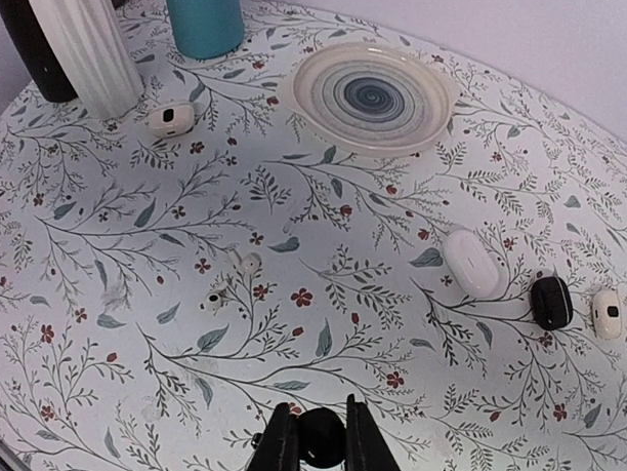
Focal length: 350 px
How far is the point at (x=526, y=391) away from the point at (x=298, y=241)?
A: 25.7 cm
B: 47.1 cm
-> A: 25.7 cm
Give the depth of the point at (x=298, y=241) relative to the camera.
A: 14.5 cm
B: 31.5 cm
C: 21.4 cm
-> B: 31.5 cm
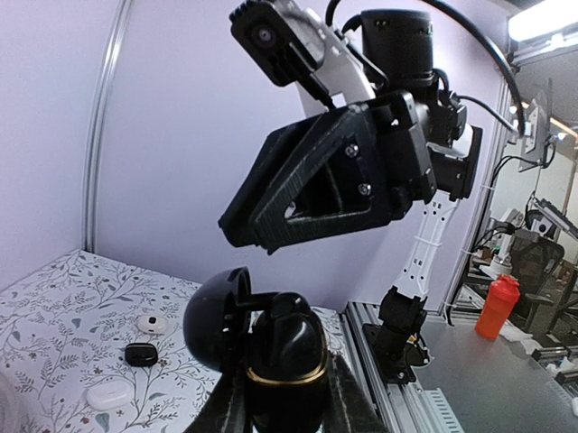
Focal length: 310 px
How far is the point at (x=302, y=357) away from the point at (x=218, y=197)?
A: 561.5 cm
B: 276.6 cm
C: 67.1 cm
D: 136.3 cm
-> C: 67.1 cm
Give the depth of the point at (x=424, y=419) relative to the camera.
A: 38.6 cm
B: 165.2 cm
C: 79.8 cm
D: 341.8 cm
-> A: 38.6 cm
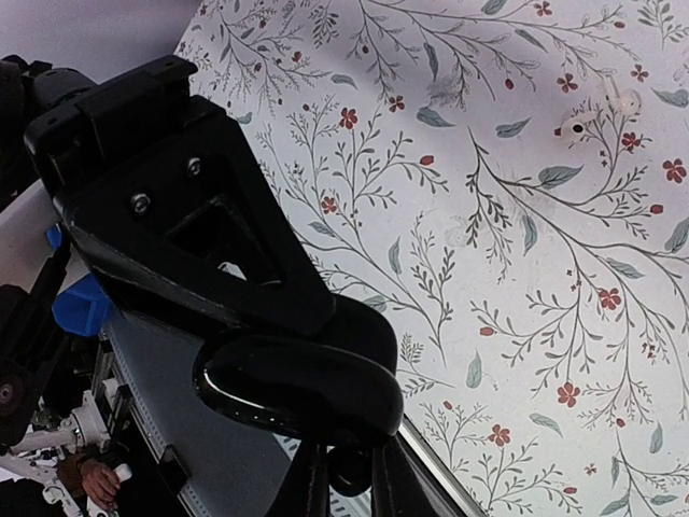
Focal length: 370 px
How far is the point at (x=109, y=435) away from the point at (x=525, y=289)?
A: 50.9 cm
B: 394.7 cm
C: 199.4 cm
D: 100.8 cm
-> D: 100.8 cm
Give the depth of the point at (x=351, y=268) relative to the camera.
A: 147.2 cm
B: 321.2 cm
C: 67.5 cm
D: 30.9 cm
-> D: 30.9 cm
